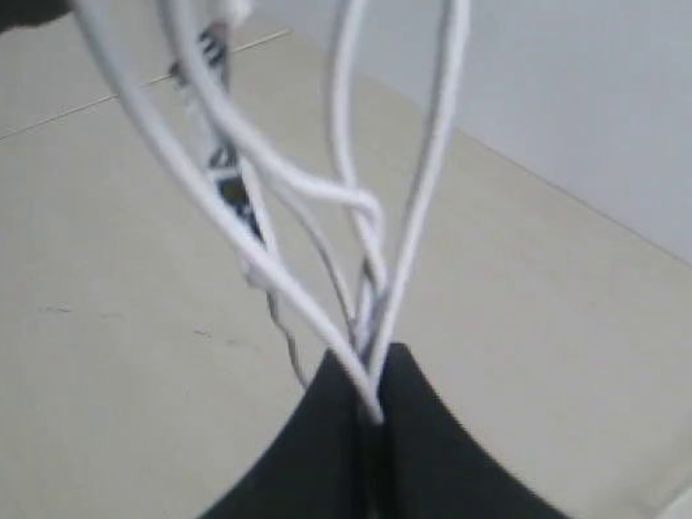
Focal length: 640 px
**Question:** Quick check: how far is the spot at pixel (272, 359) from the spot at pixel (256, 66) (cm)? No need to be exact. Just the number.
**Answer:** 42

**Question:** From where the camera sits, does the spot at pixel (169, 433) lie nearer than the spot at pixel (592, 151)?
**Answer:** yep

**Question:** From the camera's point of view, is the spot at pixel (142, 38) more than 40 cm away?
**Answer:** yep

**Question:** The spot at pixel (598, 510) or the spot at pixel (272, 359): which one is nearer the camera?
**Answer:** spot at pixel (598, 510)

**Question:** Please determine how far apart the spot at pixel (598, 510) and the spot at pixel (169, 433) are. Report lengths in cm. No need to be exact. Just the number.
**Answer:** 28

**Question:** The spot at pixel (256, 66) vs the spot at pixel (297, 342): how much deeper into the scene is the first (cm)? No need to be exact. Just the number.
**Answer:** 26

